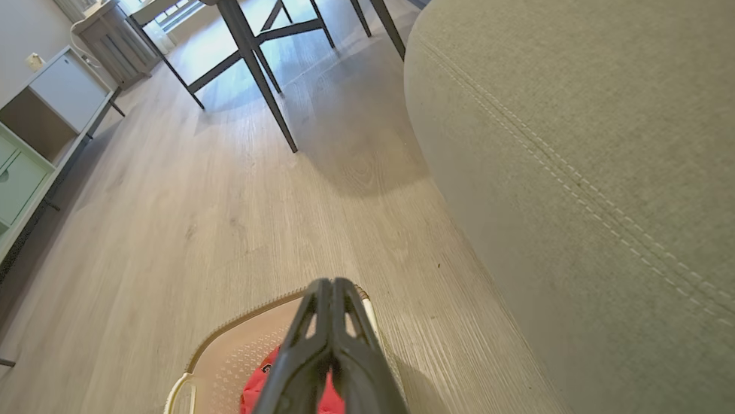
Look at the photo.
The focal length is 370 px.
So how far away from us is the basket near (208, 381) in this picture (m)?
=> 0.512
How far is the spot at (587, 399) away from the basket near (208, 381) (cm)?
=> 47.1
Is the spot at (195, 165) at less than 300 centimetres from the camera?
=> yep
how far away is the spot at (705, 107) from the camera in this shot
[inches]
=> 8.5
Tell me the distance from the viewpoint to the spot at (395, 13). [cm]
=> 148.5
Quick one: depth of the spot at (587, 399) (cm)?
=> 28.7
